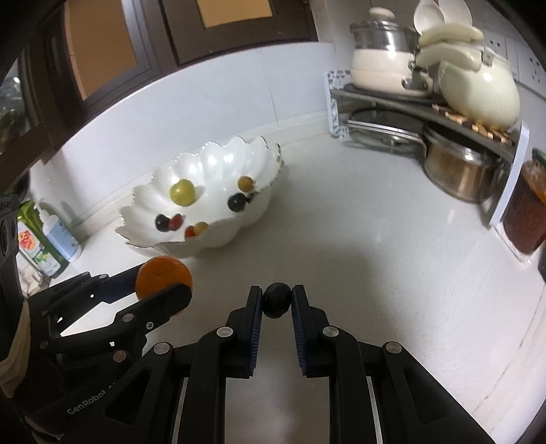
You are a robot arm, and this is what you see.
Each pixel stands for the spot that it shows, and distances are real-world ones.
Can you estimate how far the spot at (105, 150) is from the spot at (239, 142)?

About 12.4in.

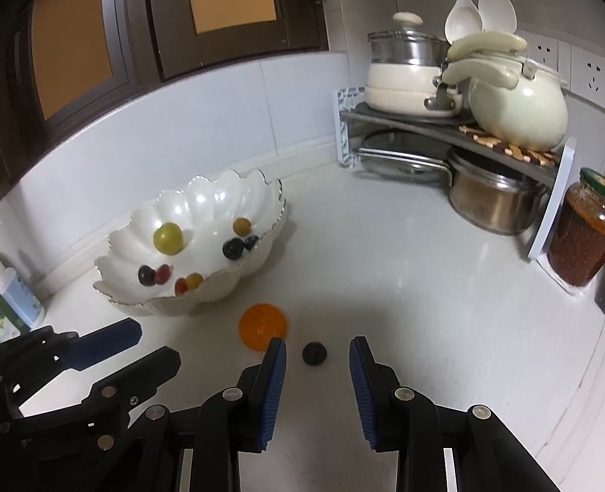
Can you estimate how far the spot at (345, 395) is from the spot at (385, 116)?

About 15.1in.

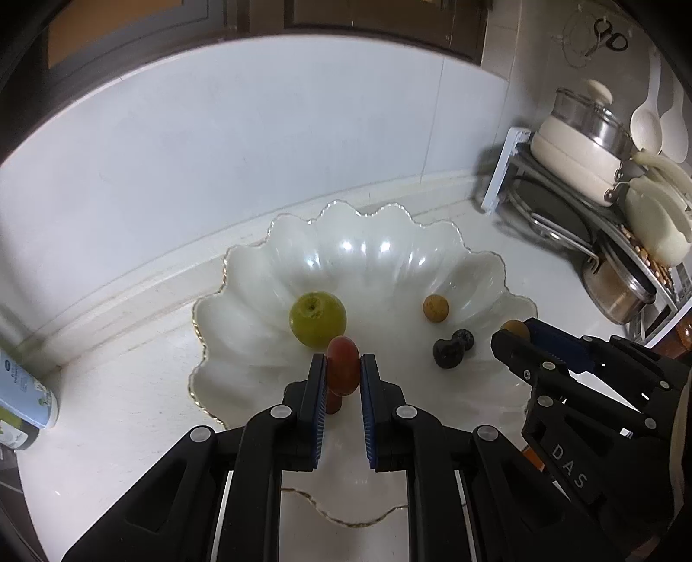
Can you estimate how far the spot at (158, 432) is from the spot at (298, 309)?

About 7.1in.

